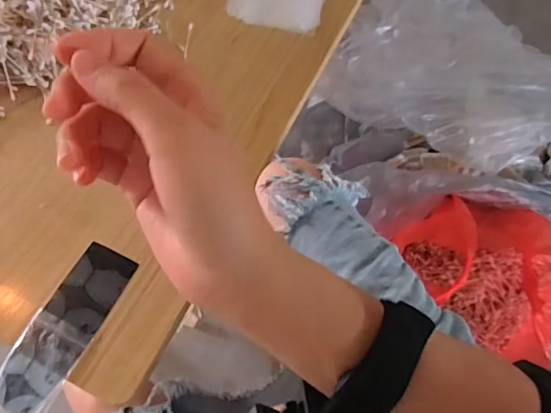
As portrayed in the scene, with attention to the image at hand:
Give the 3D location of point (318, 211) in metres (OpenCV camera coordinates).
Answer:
(0.043, 0.005, 0.484)

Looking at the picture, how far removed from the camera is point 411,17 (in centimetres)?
102.3

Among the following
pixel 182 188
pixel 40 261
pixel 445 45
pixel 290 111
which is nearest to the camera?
pixel 182 188

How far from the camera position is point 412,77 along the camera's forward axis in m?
0.952

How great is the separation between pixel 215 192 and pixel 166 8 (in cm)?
54.0

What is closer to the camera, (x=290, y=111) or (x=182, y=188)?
(x=182, y=188)

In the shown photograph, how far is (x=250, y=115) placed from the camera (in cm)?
58.2

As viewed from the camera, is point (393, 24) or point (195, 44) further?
point (393, 24)

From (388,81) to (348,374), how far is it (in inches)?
32.93

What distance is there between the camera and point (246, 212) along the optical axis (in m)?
0.197

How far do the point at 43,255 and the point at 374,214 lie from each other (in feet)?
1.704

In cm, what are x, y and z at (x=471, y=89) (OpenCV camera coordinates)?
(35.2, -21.1, 88.3)

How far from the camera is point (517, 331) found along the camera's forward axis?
844 millimetres

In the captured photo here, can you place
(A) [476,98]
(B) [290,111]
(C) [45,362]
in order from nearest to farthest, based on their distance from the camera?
(C) [45,362]
(B) [290,111]
(A) [476,98]

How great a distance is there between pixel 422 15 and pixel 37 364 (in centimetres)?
98.3

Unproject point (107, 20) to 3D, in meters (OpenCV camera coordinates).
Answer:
(-0.209, -0.230, 0.592)

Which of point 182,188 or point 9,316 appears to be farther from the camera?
point 9,316

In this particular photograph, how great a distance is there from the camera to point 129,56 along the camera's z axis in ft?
0.718

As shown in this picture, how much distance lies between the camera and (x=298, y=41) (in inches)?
24.50

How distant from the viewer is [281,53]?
2.036ft

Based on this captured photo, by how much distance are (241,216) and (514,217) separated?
811mm

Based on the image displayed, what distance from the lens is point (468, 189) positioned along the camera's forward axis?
816 millimetres

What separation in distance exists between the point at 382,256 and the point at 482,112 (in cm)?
53.6
